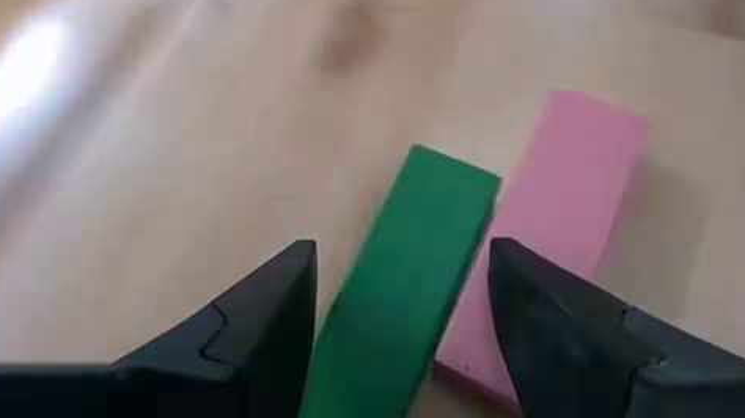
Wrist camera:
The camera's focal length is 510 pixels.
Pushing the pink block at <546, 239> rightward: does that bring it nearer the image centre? No
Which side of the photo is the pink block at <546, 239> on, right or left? Right
